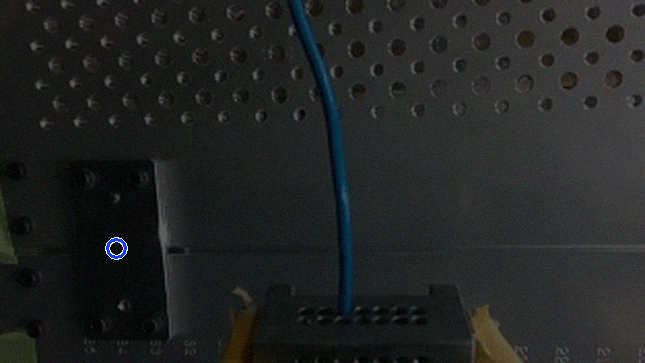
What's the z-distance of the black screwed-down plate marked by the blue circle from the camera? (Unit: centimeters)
roughly 34.0 centimeters
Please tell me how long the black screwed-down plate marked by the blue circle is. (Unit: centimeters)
roughly 9.8 centimeters
